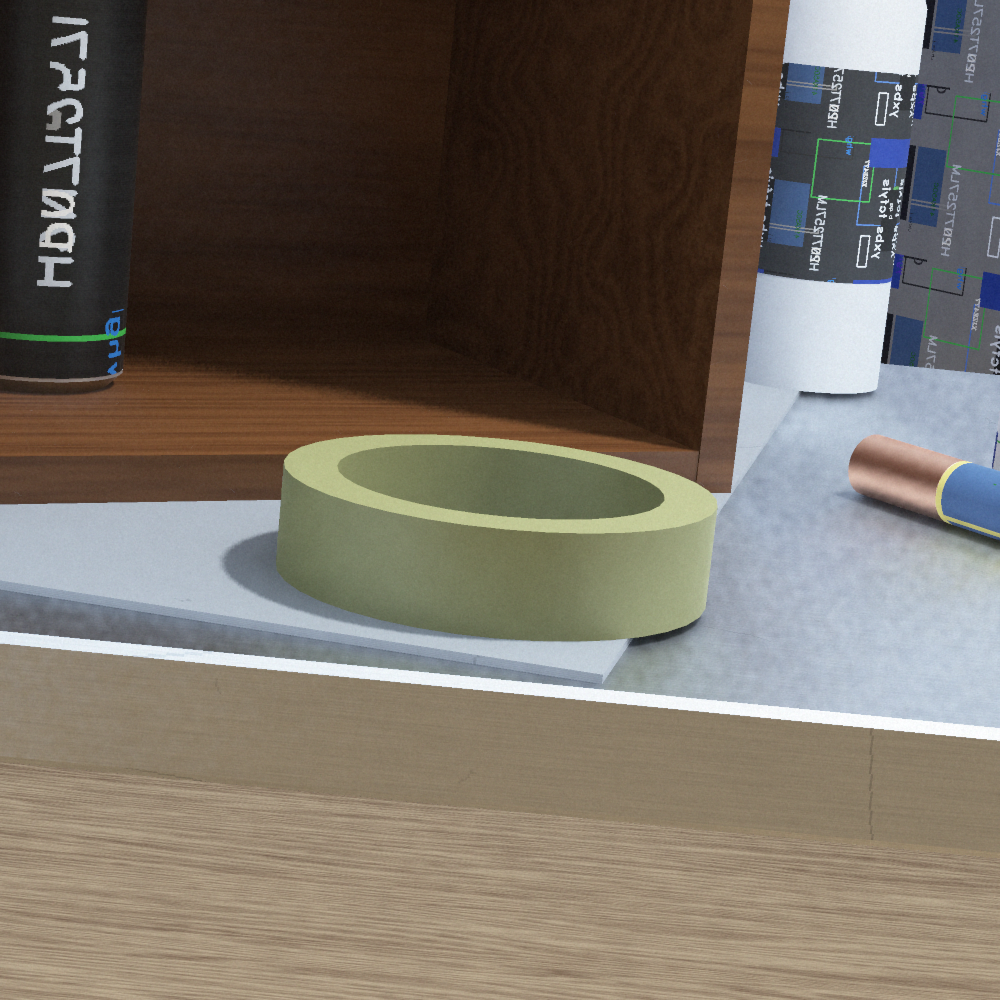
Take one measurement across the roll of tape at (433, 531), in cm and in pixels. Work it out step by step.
Actual span ≈ 9.8 cm
Edge pixels: (280, 514), (710, 562)
Span in pixels = sqrt((710 - 280)^2 + (562 - 514)^2) = 433 px
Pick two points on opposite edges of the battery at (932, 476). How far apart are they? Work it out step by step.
Actual span ≈ 1.8 cm
Edge pixels: (920, 513), (940, 453)
Span in pixels = sqrt((940 - 920)^2 + (513 - 453)^2) = 63 px
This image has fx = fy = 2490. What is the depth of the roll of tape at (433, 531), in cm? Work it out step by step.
Depth = focal length * actual span / span in pixels = 2490 * 9.8 / 433 = 56.4 cm
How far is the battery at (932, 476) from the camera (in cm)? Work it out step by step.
Depth = focal length * actual span / span in pixels = 2490 * 1.8 / 63 = 71.1 cm
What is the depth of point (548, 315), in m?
0.774
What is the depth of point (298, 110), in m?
0.808
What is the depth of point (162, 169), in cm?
79.1
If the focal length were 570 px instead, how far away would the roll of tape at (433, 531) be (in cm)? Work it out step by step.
Depth = focal length * actual span / span in pixels = 570 * 9.8 / 433 = 12.9 cm
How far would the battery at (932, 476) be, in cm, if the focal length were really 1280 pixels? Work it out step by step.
Depth = focal length * actual span / span in pixels = 1280 * 1.8 / 63 = 36.6 cm
